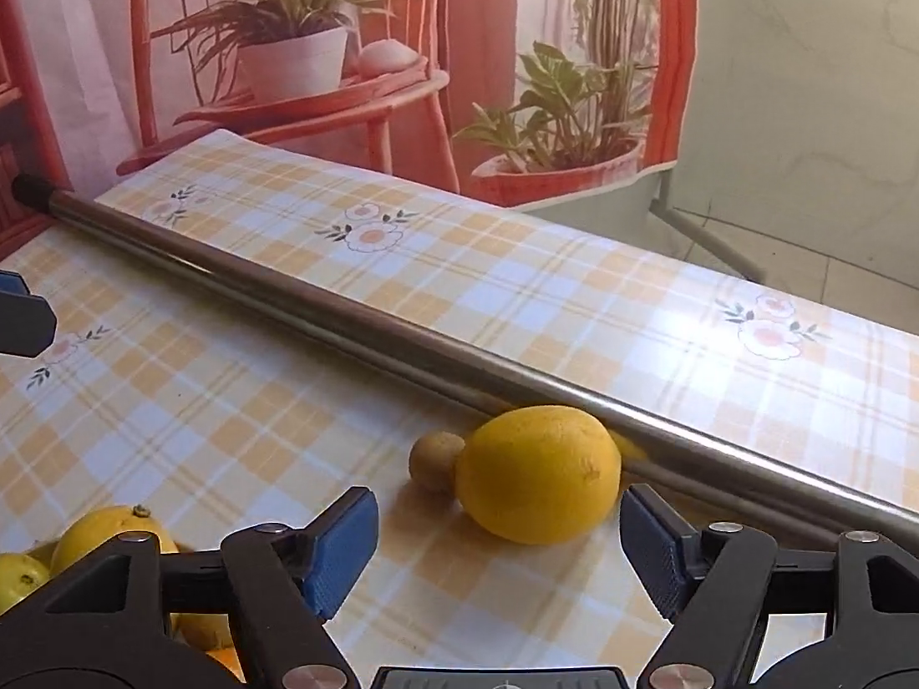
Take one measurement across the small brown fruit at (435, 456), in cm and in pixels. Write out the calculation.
Real span ≈ 2.6 cm
Endpoints: (427, 488), (442, 430)
Span in pixels = √((442 − 427)² + (488 − 430)²) = 60 px
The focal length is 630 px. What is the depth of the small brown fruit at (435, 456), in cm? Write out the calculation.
Distance = focal length × real span / span in pixels = 630 × 2.6 / 60 = 27.3 cm
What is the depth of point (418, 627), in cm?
22.1
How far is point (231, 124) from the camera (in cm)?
70.6
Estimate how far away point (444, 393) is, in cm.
30.1
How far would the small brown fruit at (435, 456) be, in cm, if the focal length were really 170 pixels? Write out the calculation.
Distance = focal length × real span / span in pixels = 170 × 2.6 / 60 = 7.4 cm
